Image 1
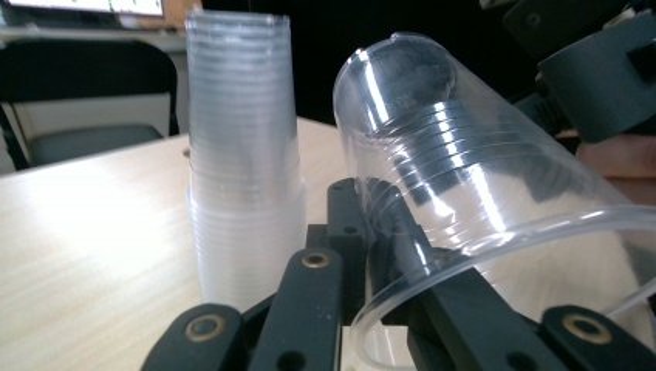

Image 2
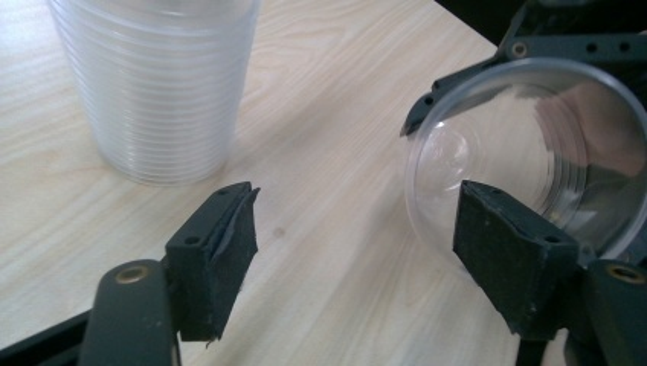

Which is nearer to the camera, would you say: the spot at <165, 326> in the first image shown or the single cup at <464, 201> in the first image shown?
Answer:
The single cup at <464, 201> in the first image shown
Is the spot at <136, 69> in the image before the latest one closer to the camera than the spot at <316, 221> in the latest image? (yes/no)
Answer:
No
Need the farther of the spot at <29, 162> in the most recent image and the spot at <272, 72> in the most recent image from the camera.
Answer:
The spot at <272, 72> in the most recent image
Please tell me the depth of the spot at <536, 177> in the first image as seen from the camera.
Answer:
~3.0 in
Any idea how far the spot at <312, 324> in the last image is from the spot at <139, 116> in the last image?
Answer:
~4.7 in
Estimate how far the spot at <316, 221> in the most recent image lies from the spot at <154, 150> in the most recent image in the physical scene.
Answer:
~3.6 in
